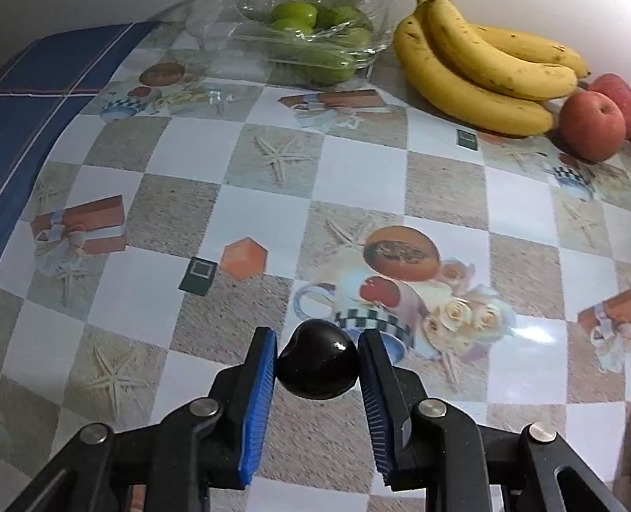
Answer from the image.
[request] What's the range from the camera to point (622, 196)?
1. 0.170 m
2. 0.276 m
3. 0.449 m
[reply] 2
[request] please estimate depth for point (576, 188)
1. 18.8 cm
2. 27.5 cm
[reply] 2
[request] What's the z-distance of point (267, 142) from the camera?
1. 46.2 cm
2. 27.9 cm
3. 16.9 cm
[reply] 2
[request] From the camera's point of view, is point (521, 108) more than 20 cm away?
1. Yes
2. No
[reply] 1
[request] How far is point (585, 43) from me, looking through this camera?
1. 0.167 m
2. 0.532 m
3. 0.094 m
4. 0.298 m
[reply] 4
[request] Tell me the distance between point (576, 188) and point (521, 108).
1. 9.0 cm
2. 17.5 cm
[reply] 1
